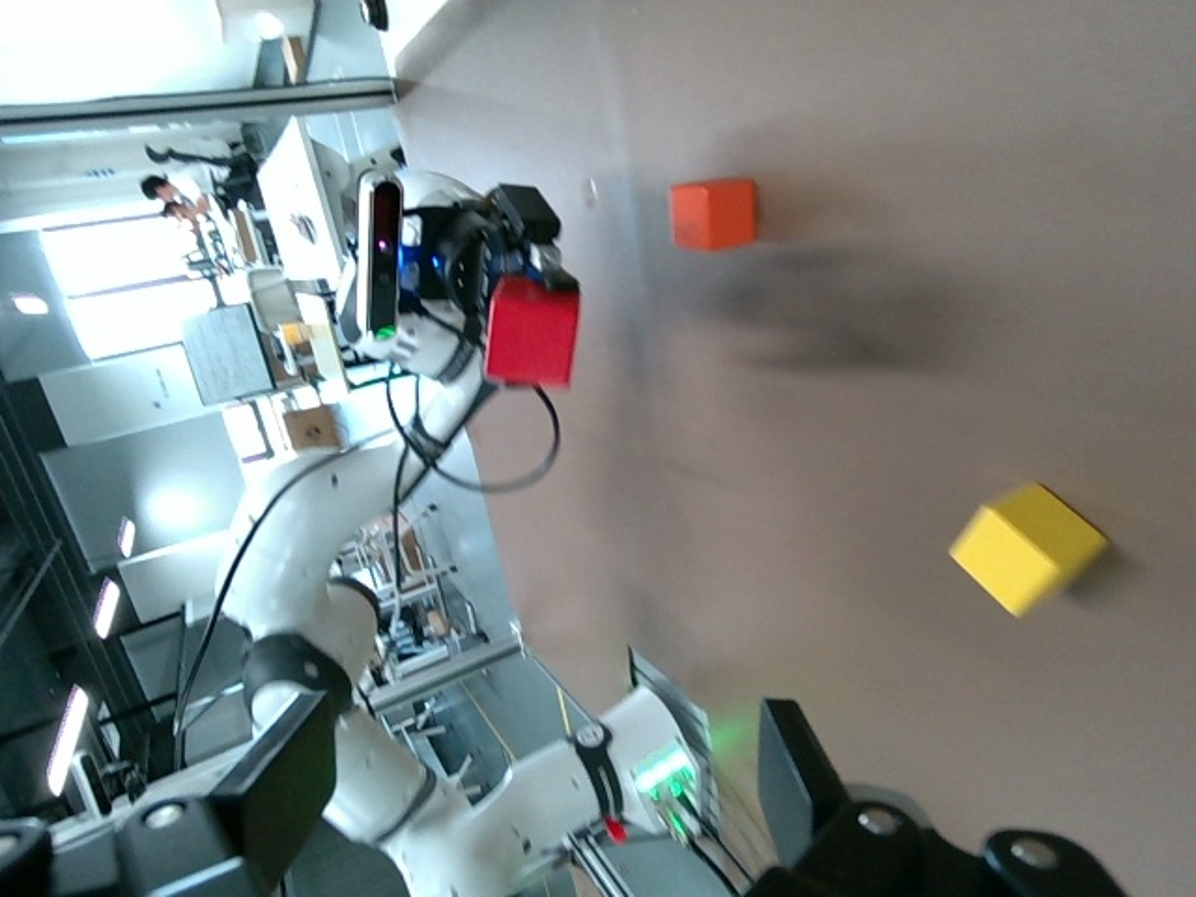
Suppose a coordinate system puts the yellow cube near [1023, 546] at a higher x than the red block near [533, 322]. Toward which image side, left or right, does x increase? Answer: Right
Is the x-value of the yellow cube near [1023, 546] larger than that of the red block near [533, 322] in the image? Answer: Yes
